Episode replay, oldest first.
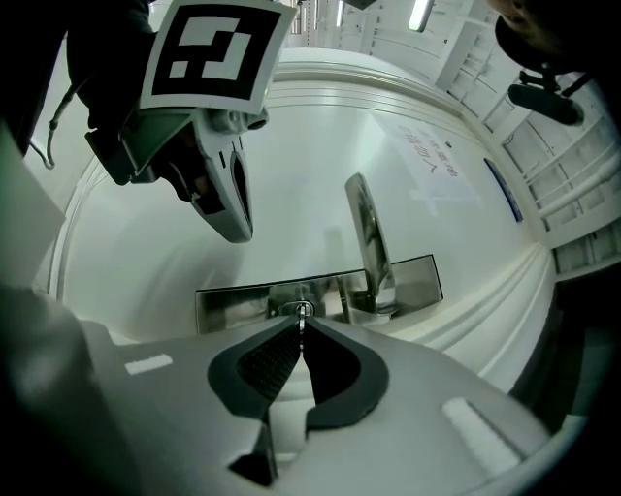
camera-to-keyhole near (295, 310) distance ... 14.1 centimetres
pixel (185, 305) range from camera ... 14.5 centimetres
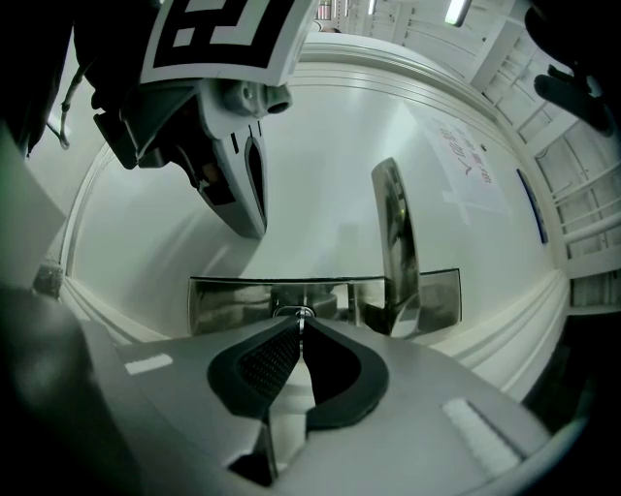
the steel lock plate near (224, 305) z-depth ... 13.2 centimetres
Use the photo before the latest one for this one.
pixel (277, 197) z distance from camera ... 20.0 centimetres
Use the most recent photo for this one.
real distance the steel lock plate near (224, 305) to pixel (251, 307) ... 3.1 centimetres
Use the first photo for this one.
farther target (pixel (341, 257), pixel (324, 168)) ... Pixel (324, 168)
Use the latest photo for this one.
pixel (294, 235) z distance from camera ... 15.3 centimetres
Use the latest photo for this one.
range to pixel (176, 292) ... 13.6 centimetres
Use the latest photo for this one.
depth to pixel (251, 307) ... 13.2 centimetres
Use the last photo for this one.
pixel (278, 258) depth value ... 14.7 centimetres
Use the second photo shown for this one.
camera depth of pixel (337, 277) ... 14.1 centimetres
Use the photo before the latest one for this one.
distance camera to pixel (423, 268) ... 17.2 centimetres
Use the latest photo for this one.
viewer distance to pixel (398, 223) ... 8.4 centimetres
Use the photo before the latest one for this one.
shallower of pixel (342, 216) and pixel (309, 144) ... Pixel (342, 216)
